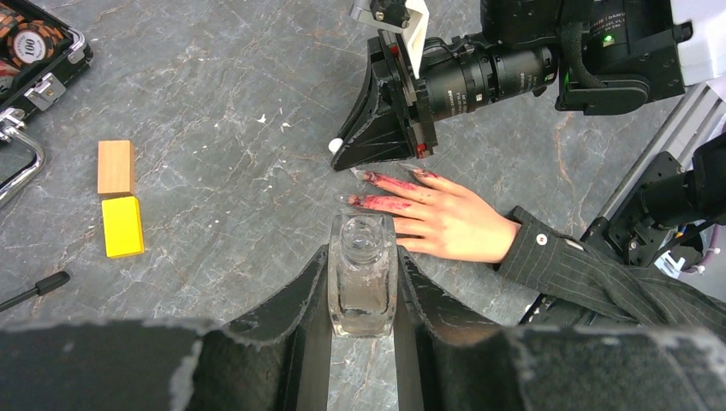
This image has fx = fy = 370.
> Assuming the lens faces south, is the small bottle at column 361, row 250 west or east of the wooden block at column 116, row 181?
West
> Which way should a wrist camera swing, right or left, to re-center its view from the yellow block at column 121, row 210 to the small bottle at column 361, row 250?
Right
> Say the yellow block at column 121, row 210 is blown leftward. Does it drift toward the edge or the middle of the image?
The edge
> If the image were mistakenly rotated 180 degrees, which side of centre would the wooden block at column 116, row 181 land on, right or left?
Right
